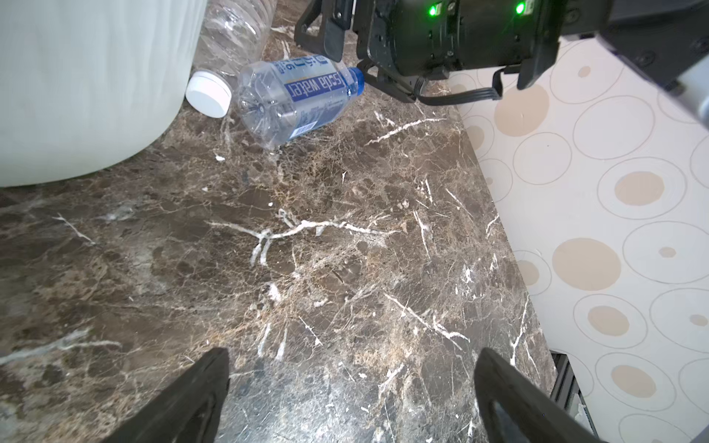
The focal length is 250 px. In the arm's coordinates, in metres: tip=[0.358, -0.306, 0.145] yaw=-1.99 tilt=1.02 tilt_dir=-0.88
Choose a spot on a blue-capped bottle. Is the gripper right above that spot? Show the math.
Blue-capped bottle: at (291, 96)
Spot straight below the gripper: (247, 350)
Error right in the picture ≈ -0.009 m, after correcting for the viewing angle (in raw pixels, the point is right of the landing spot)
Error up in the picture ≈ 0.191 m
Picture right, in the arm's axes = (cos(yaw), sin(yaw)) = (cos(-1.99), sin(-1.99)) = (-0.407, -0.913)
Picture up, in the arm's axes = (-sin(yaw), cos(yaw)) = (0.913, -0.407)
Move = error right × picture right + error up × picture up = -0.009 × (-0.407, -0.913) + 0.191 × (0.913, -0.407) = (0.178, -0.070) m
Goal = tip + move = (0.358, -0.306) + (0.178, -0.070) = (0.536, -0.376) m
Distance to move = √(0.178² + (-0.070)²) = 0.191 m
Lined up (within 0.02 m)? 0.191 ≥ 0.02, so no
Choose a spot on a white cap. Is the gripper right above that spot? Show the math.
White cap: at (208, 93)
Spot straight below the gripper: (247, 350)
Error right in the picture ≈ -0.067 m
Error up in the picture ≈ 0.183 m
Picture right, in the arm's axes = (cos(yaw), sin(yaw)) = (cos(-1.99), sin(-1.99)) = (-0.407, -0.913)
Picture up, in the arm's axes = (-sin(yaw), cos(yaw)) = (0.913, -0.407)
Move = error right × picture right + error up × picture up = -0.067 × (-0.407, -0.913) + 0.183 × (0.913, -0.407) = (0.194, -0.013) m
Goal = tip + move = (0.358, -0.306) + (0.194, -0.013) = (0.552, -0.319) m
Distance to move = √(0.194² + (-0.013)²) = 0.194 m
Lined up (within 0.02 m)? 0.194 ≥ 0.02, so no
